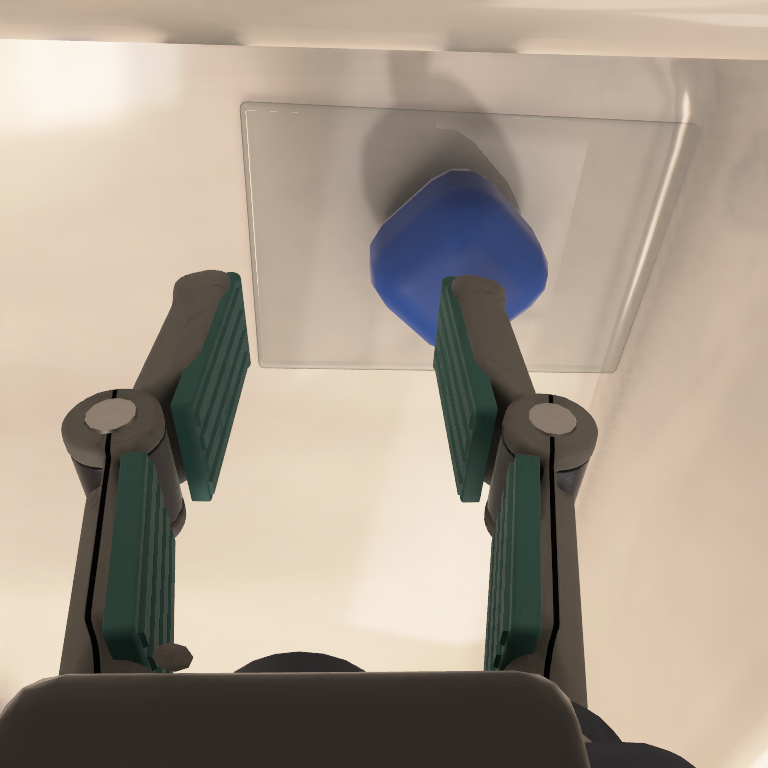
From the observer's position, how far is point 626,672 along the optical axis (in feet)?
0.80

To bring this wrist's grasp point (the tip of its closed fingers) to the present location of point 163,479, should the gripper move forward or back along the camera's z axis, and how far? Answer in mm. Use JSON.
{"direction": "back", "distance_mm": 31}

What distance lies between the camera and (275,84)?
17.0 cm

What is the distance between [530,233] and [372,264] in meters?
0.04

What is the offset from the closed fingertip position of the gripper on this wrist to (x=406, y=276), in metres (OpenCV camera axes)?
(0.015, -0.022, 0.030)

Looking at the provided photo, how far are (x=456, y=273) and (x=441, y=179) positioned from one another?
0.087 feet

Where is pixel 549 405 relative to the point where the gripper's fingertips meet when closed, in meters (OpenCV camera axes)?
(0.036, 0.009, -0.031)

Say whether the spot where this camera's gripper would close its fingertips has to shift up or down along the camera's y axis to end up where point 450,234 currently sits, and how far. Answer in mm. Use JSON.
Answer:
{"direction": "up", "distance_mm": 31}

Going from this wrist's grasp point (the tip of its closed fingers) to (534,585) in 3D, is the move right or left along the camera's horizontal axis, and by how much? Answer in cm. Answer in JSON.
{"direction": "right", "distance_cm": 2.8}

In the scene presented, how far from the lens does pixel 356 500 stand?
0.28 metres

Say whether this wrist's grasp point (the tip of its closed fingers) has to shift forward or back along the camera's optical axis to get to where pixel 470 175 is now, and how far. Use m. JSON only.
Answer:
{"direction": "forward", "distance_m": 0.033}

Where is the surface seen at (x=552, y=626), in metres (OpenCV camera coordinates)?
(0.020, 0.029, 0.077)

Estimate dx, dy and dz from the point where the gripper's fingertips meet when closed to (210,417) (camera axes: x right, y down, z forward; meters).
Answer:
(-0.022, 0.012, -0.022)

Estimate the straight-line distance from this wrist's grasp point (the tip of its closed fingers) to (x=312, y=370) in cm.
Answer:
9.5

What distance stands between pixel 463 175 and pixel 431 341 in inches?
1.79

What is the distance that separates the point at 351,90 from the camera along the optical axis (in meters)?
0.17

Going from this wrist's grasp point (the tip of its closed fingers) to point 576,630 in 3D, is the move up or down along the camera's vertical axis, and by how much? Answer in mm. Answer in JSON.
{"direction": "down", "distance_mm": 38}

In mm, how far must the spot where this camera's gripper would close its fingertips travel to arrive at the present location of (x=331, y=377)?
97

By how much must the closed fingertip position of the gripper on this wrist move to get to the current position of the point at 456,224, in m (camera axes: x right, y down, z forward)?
(0.027, -0.034, 0.023)

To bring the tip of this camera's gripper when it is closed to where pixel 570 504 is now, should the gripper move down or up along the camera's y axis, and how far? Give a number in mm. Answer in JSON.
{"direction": "down", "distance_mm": 25}
